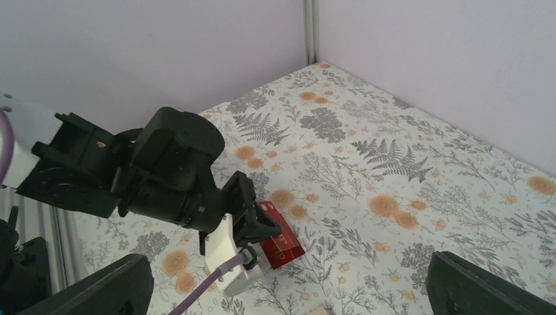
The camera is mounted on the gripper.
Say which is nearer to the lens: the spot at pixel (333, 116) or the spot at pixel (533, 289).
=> In this photo, of the spot at pixel (333, 116) and the spot at pixel (533, 289), the one closer to the camera is the spot at pixel (533, 289).
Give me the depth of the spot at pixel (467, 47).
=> The estimated depth of the spot at pixel (467, 47) from the camera is 0.518 metres.
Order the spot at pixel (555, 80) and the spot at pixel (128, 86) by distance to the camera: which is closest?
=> When the spot at pixel (555, 80) and the spot at pixel (128, 86) are compared by distance to the camera, the closer is the spot at pixel (555, 80).
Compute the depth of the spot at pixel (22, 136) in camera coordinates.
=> Relative to the camera, the spot at pixel (22, 136) sits at a depth of 0.238 metres.
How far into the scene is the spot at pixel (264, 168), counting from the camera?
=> The camera is separated from the spot at pixel (264, 168) by 0.580 metres.
